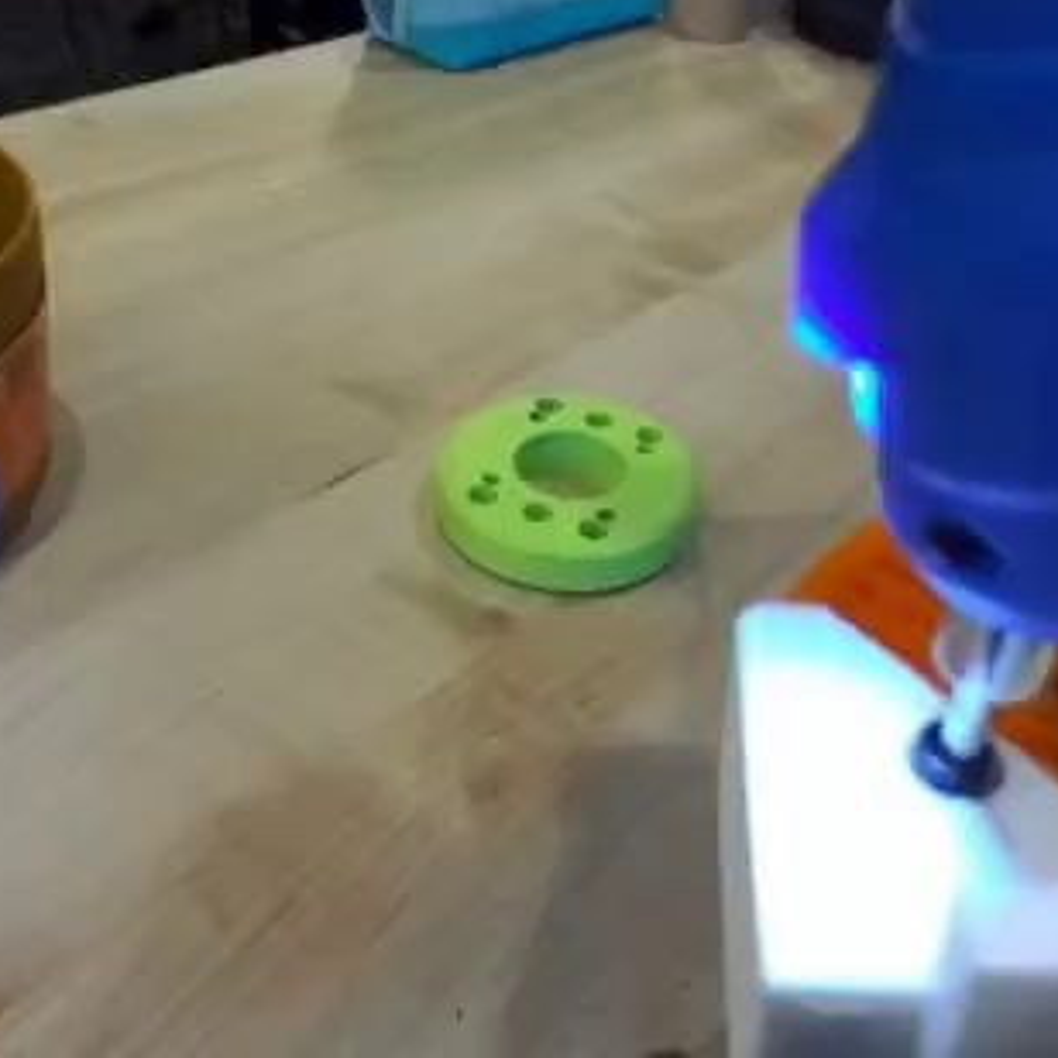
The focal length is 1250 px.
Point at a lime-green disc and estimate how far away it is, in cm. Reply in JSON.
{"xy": [565, 479], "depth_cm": 44.5}
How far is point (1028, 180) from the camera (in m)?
0.103
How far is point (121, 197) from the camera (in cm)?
57.5
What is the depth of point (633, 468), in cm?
43.2
